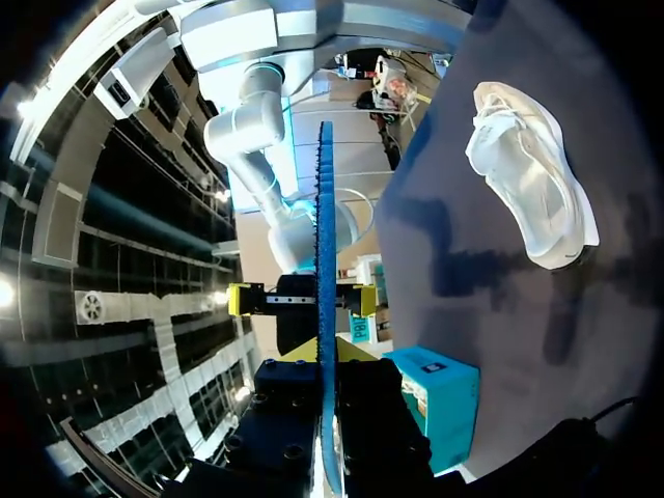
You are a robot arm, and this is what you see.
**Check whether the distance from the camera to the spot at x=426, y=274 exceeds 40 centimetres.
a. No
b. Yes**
b

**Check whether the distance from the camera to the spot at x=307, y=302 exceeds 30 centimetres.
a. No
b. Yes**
a

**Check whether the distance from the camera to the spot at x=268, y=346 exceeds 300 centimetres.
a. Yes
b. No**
b

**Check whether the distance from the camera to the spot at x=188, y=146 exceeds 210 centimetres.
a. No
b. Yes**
b

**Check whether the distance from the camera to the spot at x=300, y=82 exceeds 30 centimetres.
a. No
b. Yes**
b

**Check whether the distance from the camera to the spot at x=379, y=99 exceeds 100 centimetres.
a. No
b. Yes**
b

